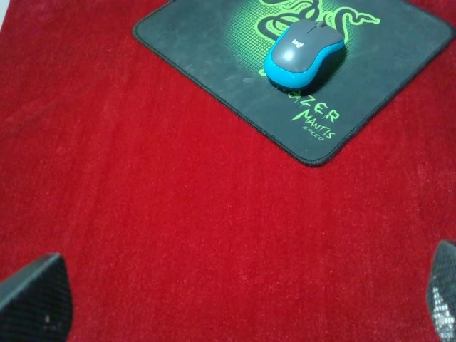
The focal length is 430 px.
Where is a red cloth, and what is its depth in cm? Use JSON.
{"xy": [194, 233], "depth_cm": 37.0}
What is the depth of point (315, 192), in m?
0.384
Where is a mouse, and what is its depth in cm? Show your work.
Location: (293, 60)
Endpoints: (273, 82), (327, 25)
Apparent span = sqrt((327 - 273)**2 + (82 - 25)**2) = 79 px
True span ~ 8.3 cm
Distance from the camera = focal length * true span / apparent span = 430 * 8.3 / 79 = 45.2 cm
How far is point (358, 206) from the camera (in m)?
0.375
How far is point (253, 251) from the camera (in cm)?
35.9
